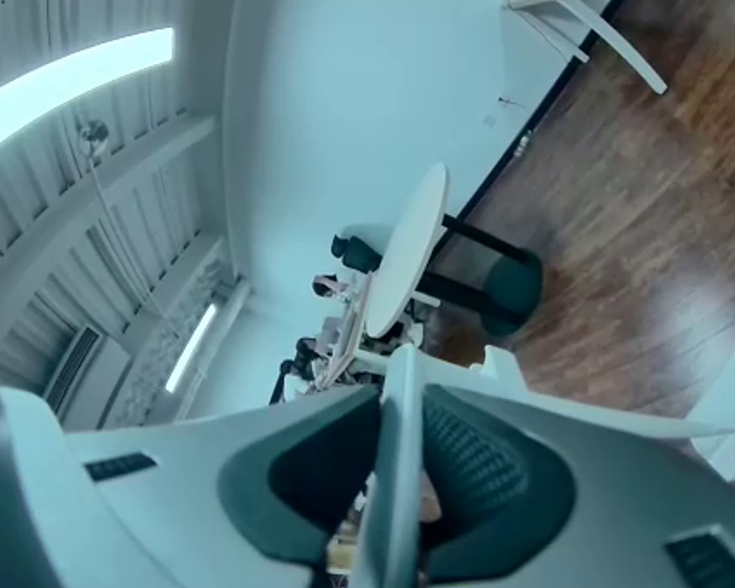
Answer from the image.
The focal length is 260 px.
**Question:** From the camera, how far is the spot at (x=463, y=209)?
A: 0.49 metres
B: 2.36 metres
C: 1.08 metres
D: 5.18 metres
**Answer:** B

**Question:** For this image, is the camera closer to the spot at (x=356, y=228) or not, when compared with the spot at (x=515, y=288)?
A: Yes
B: No
**Answer:** B

**Question:** Which of the spot at (x=364, y=170) and the spot at (x=484, y=78) is at the front, depth-wise?
A: the spot at (x=484, y=78)
B: the spot at (x=364, y=170)
**Answer:** A

**Question:** Which is nearer to us in this shot, the spot at (x=366, y=132) or the spot at (x=208, y=320)?
A: the spot at (x=366, y=132)
B: the spot at (x=208, y=320)
**Answer:** A

**Question:** I want to know how far the spot at (x=463, y=209) is from the spot at (x=366, y=132).
A: 0.17 metres
B: 0.62 metres
C: 1.19 metres
D: 0.33 metres
**Answer:** C

